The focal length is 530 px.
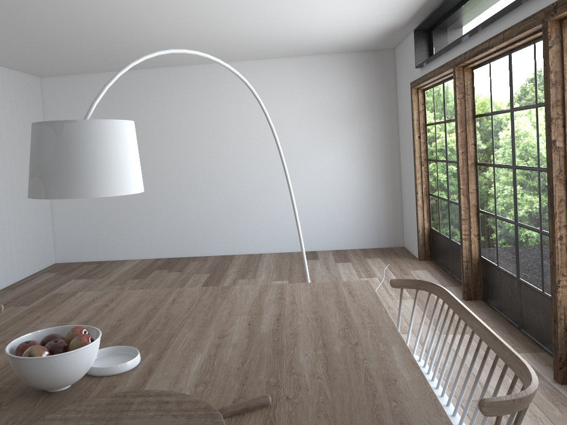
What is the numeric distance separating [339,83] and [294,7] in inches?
110

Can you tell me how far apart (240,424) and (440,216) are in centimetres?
521

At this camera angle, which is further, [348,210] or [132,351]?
[348,210]

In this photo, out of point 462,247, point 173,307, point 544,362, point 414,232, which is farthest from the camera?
point 414,232

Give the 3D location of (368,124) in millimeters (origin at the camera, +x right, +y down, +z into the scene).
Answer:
(1208, -1260, 7656)

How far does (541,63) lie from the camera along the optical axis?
359 centimetres

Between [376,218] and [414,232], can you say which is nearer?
[414,232]

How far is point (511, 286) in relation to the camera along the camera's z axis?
4410mm

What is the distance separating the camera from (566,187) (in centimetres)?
326

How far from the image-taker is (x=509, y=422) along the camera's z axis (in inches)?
68.1

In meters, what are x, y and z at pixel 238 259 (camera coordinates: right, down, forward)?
(-0.64, 0.67, 7.54)

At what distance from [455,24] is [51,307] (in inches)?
175

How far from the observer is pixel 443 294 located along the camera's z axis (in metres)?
2.60

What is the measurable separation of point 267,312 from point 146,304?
684mm

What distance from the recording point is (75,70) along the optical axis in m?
7.30

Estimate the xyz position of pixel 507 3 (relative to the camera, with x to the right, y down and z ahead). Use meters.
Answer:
(1.66, -1.55, 3.98)

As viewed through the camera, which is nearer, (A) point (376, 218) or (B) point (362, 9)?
(B) point (362, 9)

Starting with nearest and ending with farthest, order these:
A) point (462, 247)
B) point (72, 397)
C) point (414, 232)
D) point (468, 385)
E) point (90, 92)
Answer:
point (72, 397)
point (468, 385)
point (462, 247)
point (414, 232)
point (90, 92)

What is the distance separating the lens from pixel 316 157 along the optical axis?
25.3 ft

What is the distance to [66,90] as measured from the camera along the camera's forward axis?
25.1ft

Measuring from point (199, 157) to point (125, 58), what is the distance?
180 centimetres

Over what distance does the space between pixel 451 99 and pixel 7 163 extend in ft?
18.0

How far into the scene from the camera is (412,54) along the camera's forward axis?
6.51 metres
